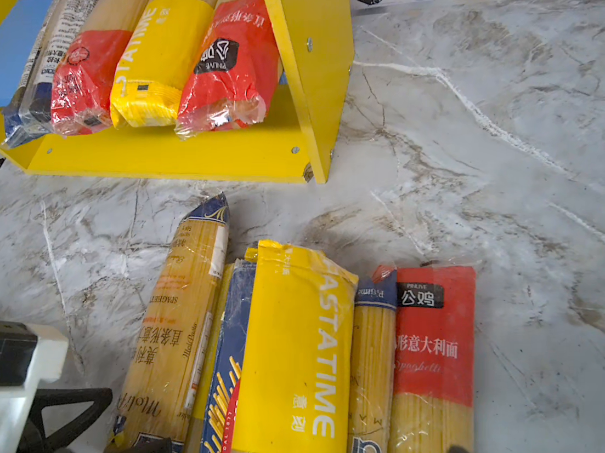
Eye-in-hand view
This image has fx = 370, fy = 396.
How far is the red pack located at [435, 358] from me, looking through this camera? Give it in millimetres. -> 287mm.
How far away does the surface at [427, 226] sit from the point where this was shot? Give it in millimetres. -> 382mm.
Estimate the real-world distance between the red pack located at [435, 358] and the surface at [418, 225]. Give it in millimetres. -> 135mm.
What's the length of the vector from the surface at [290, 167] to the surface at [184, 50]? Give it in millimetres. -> 168mm.
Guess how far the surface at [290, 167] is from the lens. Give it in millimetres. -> 442mm.
